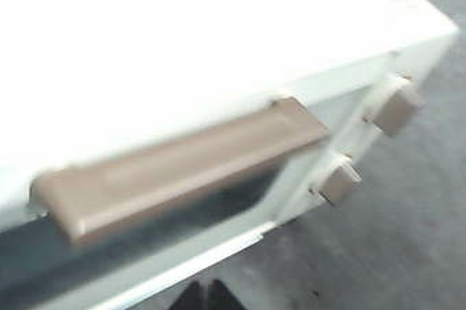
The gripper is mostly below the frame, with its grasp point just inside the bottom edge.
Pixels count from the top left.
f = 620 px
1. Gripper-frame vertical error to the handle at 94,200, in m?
Down 0.021 metres
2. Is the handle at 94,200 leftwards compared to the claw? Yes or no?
Yes
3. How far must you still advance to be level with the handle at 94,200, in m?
Roughly 0.090 metres
